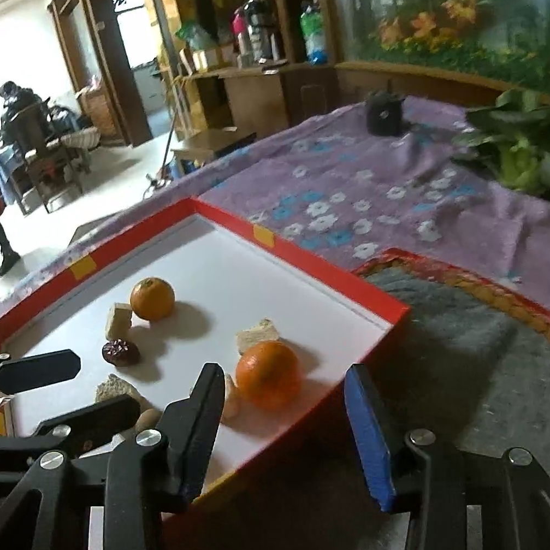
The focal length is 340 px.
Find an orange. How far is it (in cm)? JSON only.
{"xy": [268, 369], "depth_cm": 15.9}
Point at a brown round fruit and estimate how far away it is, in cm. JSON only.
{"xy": [153, 297], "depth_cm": 22.6}
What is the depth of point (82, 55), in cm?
300.7
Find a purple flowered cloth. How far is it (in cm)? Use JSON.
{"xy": [350, 194], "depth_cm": 34.3}
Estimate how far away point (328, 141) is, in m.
0.459
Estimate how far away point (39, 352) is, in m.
0.240
